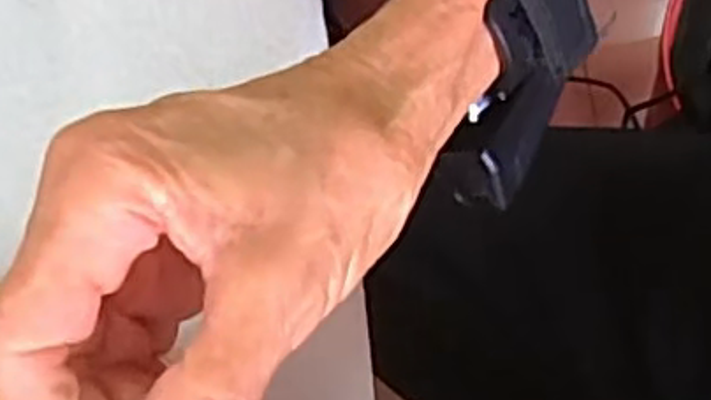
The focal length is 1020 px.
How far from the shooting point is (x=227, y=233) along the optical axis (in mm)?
235

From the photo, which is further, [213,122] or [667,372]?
[667,372]

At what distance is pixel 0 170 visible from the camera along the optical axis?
1.132 ft

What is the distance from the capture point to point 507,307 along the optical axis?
49.4cm

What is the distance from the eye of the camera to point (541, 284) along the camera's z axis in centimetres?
49.0

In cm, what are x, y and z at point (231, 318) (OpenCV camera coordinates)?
(-2.7, 2.6, 23.1)

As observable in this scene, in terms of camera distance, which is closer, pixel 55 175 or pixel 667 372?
pixel 55 175

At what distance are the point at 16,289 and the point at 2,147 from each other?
12.9 cm

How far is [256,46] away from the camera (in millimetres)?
336

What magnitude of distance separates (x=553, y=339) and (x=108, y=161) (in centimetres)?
30.2

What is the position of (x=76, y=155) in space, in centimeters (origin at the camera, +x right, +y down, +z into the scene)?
(-6.0, -0.9, 23.1)

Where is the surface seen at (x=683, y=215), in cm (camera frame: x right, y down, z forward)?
(16.0, 0.8, 48.2)

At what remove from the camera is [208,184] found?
9.29 inches

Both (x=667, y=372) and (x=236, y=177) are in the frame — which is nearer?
(x=236, y=177)

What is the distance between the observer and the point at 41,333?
229 mm

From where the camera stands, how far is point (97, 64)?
34.8 centimetres

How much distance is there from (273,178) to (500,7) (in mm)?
79

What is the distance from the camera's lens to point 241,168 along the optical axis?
0.236 metres

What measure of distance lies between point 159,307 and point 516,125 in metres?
0.116

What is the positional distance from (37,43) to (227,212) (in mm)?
148

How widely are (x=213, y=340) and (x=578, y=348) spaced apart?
0.945 ft
